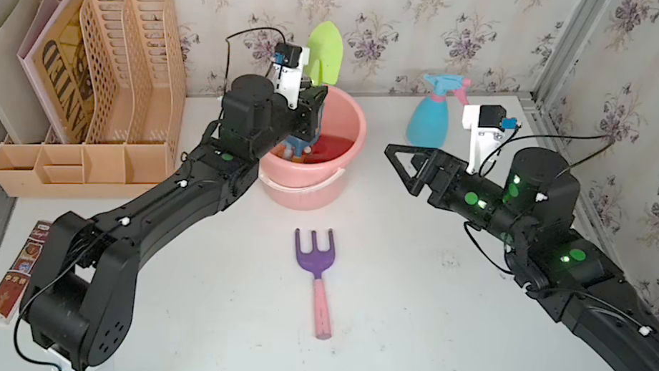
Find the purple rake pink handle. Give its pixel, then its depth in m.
(318, 259), 0.954 m
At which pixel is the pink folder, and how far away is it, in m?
(54, 6), 0.950 m
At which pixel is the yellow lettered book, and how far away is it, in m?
(56, 62), 0.949 m
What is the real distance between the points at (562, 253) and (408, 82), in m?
0.754
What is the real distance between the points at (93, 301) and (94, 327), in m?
0.024
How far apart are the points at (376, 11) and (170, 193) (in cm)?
71.8
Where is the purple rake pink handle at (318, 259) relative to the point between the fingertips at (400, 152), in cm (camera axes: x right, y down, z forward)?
-9.8, 19.9, 22.0
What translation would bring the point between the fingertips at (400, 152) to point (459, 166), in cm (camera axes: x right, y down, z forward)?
4.8, 1.6, -10.0
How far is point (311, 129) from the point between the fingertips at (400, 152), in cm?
13.2
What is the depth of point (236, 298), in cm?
91.6
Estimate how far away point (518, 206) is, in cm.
57.8
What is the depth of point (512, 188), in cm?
57.0
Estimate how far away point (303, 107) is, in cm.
75.9
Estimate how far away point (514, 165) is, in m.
0.565
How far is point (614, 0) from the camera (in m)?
1.034
